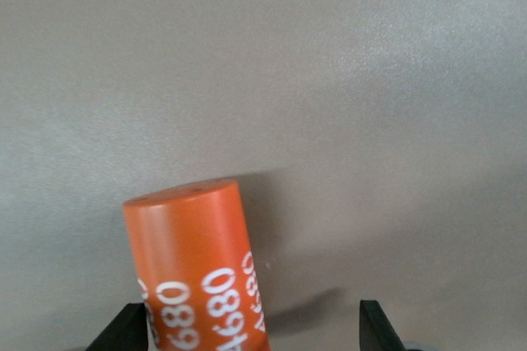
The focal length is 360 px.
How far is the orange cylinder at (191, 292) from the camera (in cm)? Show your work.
Real span ≈ 4.1 cm
Edges: (144, 302), (255, 280)
Span in pixels = √((255 − 144)² + (302 − 280)²) = 113 px
Depth = focal length × real span ÷ span in pixels = 360 × 4.1 ÷ 113 = 13.1 cm
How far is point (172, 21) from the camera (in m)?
0.157
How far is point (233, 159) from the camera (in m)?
0.164
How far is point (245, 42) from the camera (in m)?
0.158
